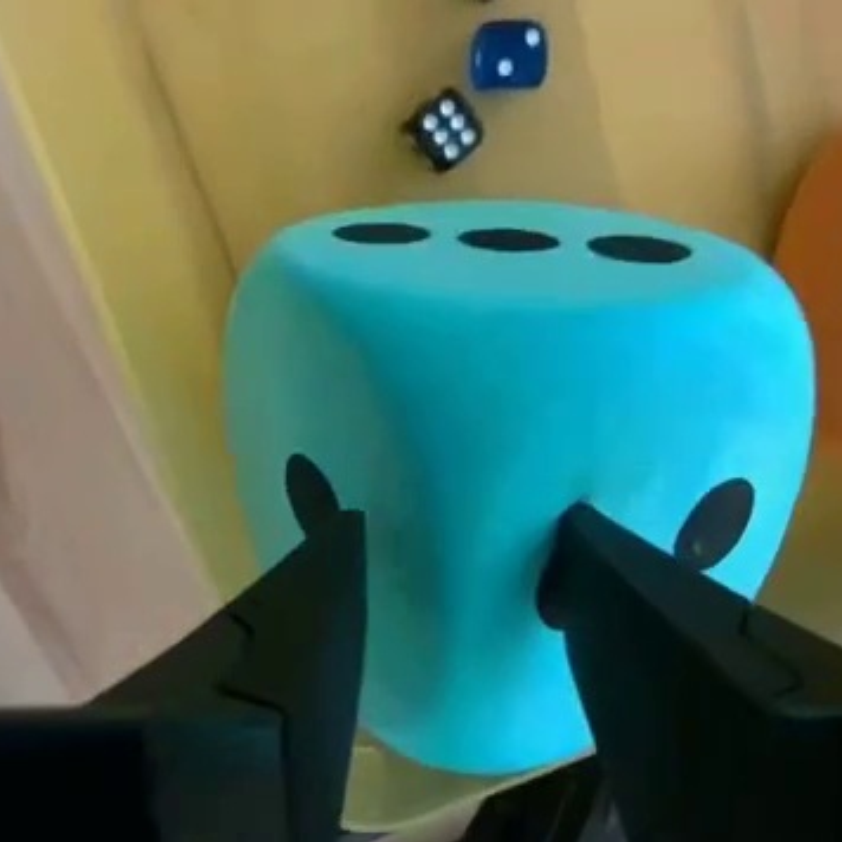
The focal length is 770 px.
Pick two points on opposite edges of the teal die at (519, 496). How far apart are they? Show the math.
True size: about 9.8 cm
Edges: (519, 204), (519, 769)
Size in the image = 769 - 204 = 565 px
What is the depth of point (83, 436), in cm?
18.4
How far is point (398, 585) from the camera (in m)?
0.111
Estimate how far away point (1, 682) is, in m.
0.199
